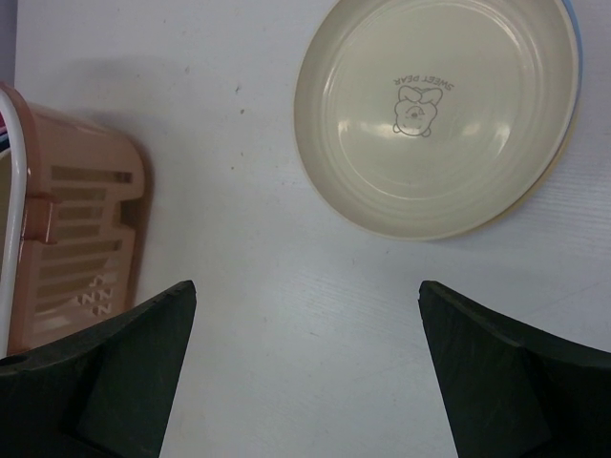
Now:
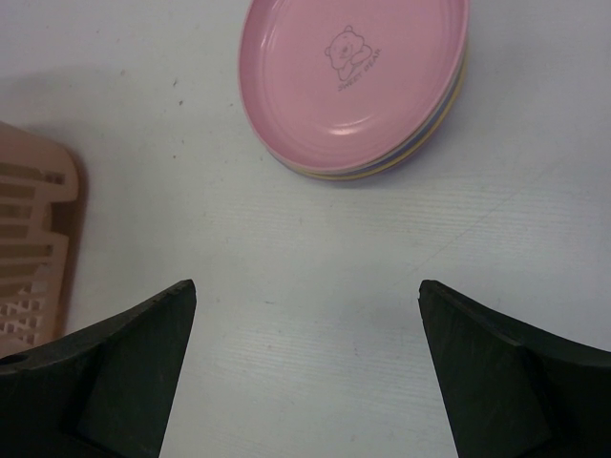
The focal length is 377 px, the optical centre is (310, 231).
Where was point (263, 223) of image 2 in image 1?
[316, 255]
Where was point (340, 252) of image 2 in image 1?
[392, 301]
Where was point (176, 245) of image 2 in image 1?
[231, 258]
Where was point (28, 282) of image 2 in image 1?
[98, 275]
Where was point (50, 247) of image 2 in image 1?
[118, 242]
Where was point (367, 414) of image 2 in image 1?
out of view
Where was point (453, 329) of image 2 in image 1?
on the gripper
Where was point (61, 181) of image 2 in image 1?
[129, 180]
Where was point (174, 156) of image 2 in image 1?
[233, 168]
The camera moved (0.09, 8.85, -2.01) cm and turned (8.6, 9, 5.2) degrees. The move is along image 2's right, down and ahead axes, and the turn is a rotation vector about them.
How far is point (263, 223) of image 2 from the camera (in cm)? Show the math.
Same point in image 1: (316, 255)
Lens distortion: small
Corrected for the turn = (316, 255) rotated by (-8.6, -9, -5.2) degrees = (261, 315)
Disparity in y = 315 - 223 = 92 px
Pixels from centre = 315 - 231 = 84 px
Depth = (focal length · move down - pixels from centre · move ahead) / disparity = (377 · 8.85 - 84 · (-2.01)) / 92 = (3336.45 - (-168.84)) / 92 = 3505.29 / 92 = 38.1 cm
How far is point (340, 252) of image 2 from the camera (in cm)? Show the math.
Same point in image 1: (392, 301)
Lens distortion: small
Corrected for the turn = (392, 301) rotated by (-8.6, -9, -5.2) degrees = (342, 354)
Disparity in y = 354 - 252 = 102 px
Pixels from centre = 354 - 231 = 123 px
Depth = (focal length · move down - pixels from centre · move ahead) / disparity = (377 · 8.85 - 123 · (-2.01)) / 102 = (3336.45 - (-247.23)) / 102 = 3583.68 / 102 = 35.1 cm
